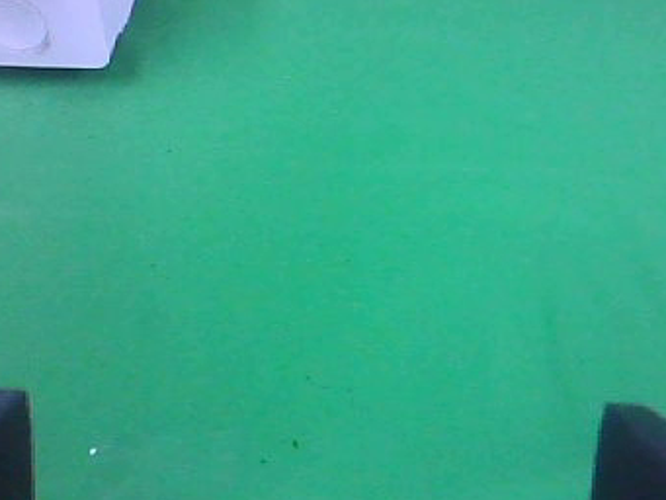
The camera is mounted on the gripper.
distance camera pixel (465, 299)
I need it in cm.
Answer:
45.2
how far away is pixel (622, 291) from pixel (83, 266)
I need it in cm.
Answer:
25.2
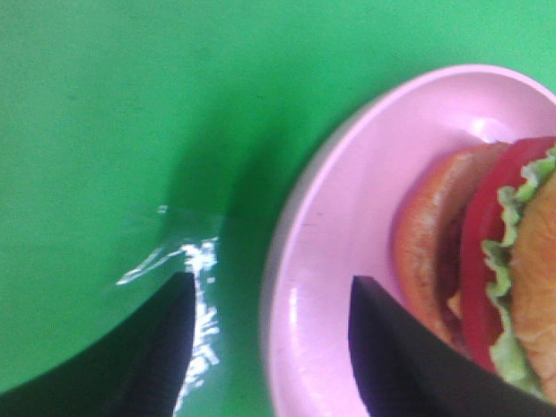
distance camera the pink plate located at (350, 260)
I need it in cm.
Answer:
19.8
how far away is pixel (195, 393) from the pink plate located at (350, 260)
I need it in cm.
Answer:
8.3
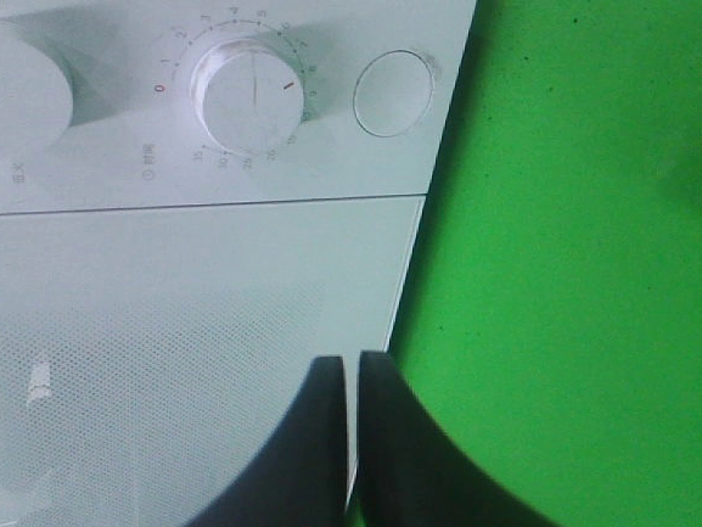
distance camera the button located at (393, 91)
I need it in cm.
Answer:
23.5
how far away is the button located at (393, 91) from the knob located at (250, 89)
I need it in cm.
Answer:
6.3
